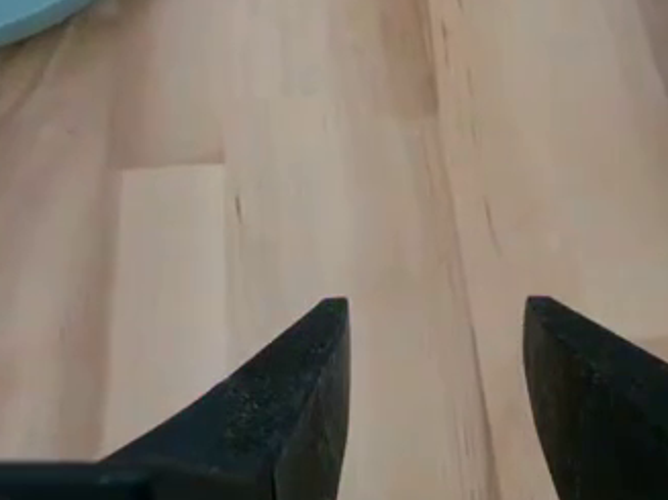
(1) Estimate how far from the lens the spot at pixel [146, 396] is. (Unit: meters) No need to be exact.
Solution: 0.23 m
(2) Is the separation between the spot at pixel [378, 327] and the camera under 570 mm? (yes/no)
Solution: yes
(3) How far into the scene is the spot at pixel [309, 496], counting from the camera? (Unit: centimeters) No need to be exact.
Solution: 8 cm
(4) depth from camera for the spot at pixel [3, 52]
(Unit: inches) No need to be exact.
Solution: 11 in
